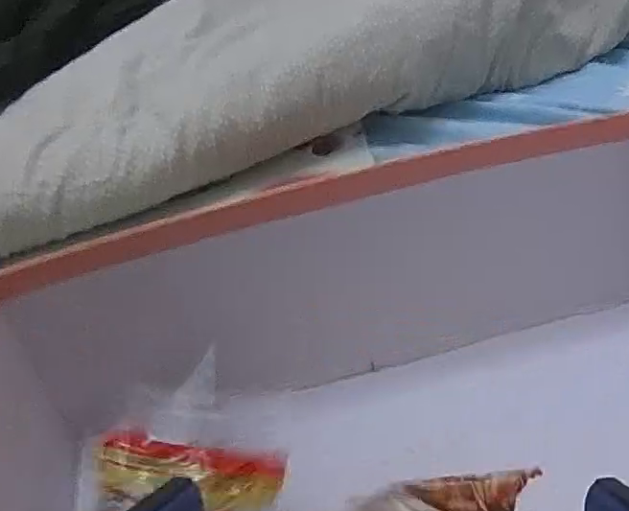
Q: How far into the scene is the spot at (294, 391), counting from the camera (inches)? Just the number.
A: 15
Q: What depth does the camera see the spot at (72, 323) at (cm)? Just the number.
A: 33
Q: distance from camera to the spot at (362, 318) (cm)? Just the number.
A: 35
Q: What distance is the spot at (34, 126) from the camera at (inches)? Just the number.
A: 23
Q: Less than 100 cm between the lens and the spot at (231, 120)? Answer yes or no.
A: Yes.
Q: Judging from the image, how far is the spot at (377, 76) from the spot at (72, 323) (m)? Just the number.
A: 0.32
